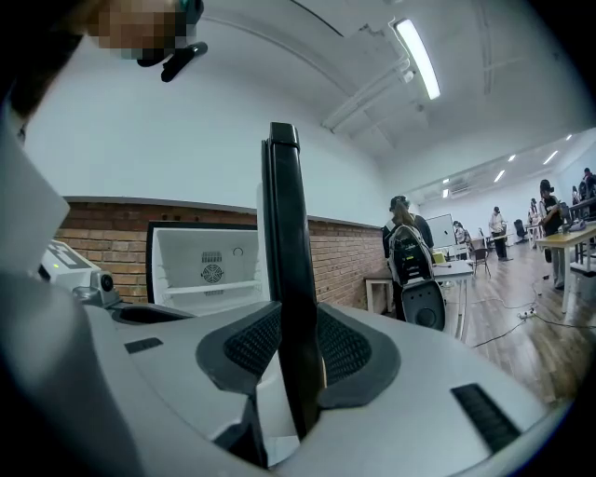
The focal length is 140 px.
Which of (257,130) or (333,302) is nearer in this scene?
(257,130)

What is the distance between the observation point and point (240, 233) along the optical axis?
48.8 cm

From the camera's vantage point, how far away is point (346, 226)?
1.631 metres

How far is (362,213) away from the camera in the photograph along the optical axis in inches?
67.09

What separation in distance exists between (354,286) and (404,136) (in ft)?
9.997

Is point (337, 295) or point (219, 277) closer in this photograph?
point (219, 277)

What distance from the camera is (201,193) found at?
0.675 metres

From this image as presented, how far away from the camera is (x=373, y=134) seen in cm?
206.4

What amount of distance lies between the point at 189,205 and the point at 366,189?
2122 millimetres

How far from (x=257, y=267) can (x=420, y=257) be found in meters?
1.107

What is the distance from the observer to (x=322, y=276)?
4.052 ft

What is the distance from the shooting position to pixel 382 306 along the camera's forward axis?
1.791m

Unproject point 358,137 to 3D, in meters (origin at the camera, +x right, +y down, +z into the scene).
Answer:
(1.054, -1.713, 2.144)

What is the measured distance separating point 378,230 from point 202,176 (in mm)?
2436

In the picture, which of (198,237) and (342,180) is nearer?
(198,237)

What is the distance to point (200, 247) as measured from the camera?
545 millimetres

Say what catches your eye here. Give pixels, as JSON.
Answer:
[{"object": "brick wall", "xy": [102, 246]}]

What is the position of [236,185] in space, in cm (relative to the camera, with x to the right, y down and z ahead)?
(-39.4, -29.1, 80.9)
